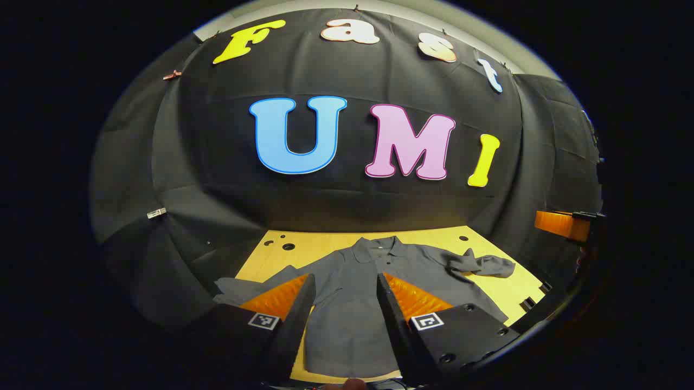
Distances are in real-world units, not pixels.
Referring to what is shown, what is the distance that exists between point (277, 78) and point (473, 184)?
0.967 metres

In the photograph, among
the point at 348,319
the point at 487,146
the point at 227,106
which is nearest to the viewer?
the point at 348,319

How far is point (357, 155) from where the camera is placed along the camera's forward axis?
59.9cm

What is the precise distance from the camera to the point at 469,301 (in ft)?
1.082

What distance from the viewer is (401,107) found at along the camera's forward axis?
0.510 m

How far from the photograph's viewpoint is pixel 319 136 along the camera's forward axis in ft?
1.804

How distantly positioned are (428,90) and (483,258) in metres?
0.812

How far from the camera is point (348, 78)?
0.455 meters

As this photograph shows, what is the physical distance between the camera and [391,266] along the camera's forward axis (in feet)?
1.898

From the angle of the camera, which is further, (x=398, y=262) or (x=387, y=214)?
(x=387, y=214)

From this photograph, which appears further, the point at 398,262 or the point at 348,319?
the point at 398,262

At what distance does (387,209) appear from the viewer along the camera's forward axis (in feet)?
2.398

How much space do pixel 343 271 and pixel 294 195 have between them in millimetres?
378

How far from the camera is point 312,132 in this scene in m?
0.541

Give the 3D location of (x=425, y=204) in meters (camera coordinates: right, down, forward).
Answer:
(0.357, 0.028, 0.727)

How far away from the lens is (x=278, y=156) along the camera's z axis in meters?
0.564

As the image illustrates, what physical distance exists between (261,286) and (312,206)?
408 mm

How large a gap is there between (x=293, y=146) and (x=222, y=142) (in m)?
0.300

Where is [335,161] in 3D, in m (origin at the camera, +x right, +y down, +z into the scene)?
(-0.037, -0.153, 0.604)

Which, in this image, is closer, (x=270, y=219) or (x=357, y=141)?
(x=357, y=141)

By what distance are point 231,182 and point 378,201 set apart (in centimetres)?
62.3

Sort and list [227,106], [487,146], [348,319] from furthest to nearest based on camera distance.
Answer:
[487,146], [227,106], [348,319]

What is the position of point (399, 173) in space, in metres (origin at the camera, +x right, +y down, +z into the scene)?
(0.207, -0.112, 0.643)
